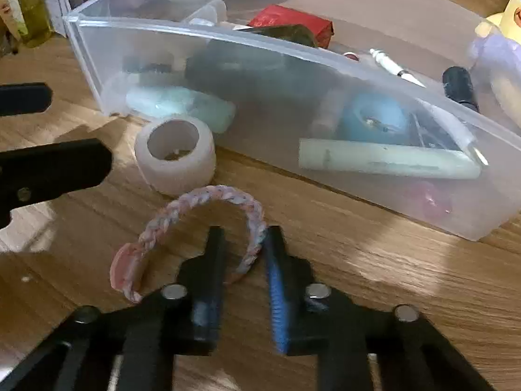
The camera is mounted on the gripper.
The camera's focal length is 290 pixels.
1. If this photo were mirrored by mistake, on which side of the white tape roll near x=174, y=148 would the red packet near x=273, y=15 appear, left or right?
Left.
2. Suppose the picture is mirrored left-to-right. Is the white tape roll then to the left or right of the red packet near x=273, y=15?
Right.
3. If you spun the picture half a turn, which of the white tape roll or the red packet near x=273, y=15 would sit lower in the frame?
The red packet.
